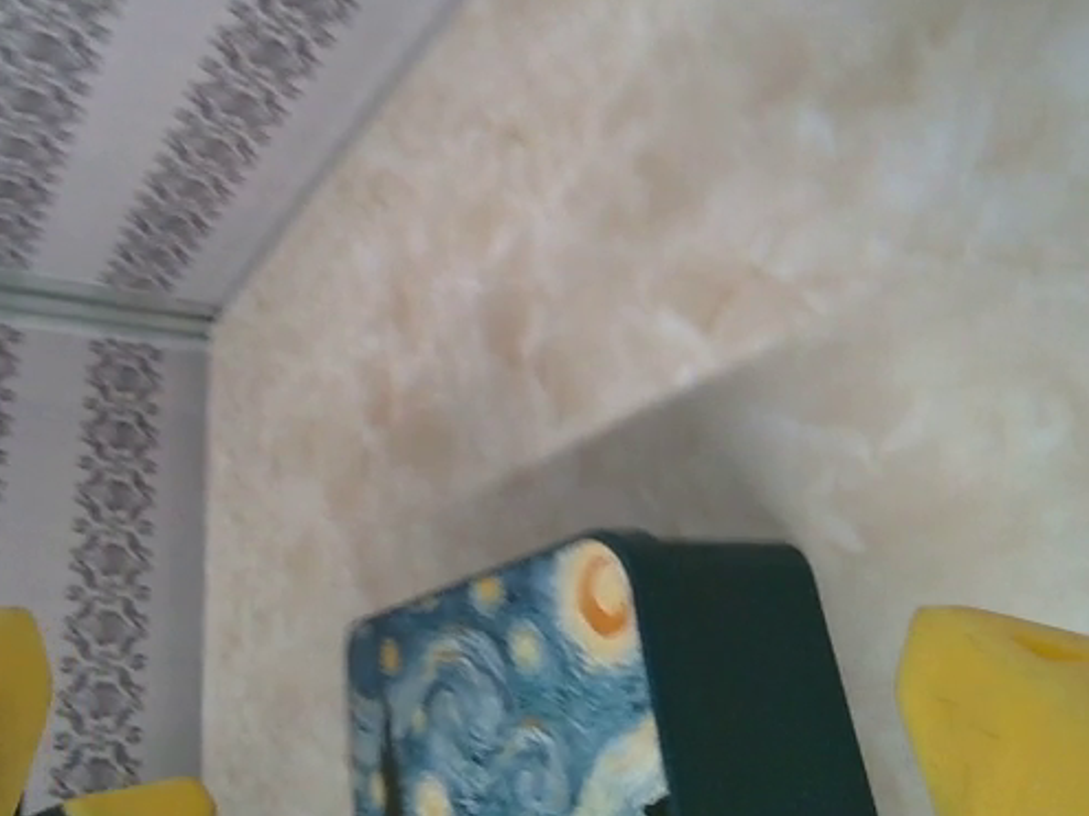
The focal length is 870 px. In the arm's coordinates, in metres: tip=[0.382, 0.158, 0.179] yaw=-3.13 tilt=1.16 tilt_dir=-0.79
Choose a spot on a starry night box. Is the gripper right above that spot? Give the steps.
Starry night box: at (689, 667)
Going straight down, the gripper lands: right of the image
Offset right in the image ≈ -0.082 m
Offset up in the image ≈ -0.017 m
Image right, in the arm's axes = (cos(yaw), sin(yaw)) = (cos(-3.13), sin(-3.13)) = (-1.000, -0.012)
Image up, in the arm's axes = (-sin(yaw), cos(yaw)) = (0.012, -1.000)
Move = offset right · image right + offset up · image up = -0.082 · (-1.000, -0.012) + (-0.017) · (0.012, -1.000) = (0.082, 0.018) m
New position = tip + move = (0.382, 0.158) + (0.082, 0.018) = (0.464, 0.176) m
Distance to move = √(0.082² + 0.018²) = 0.084 m
Lined up (within 0.02 m)? 0.084 ≥ 0.02, so no
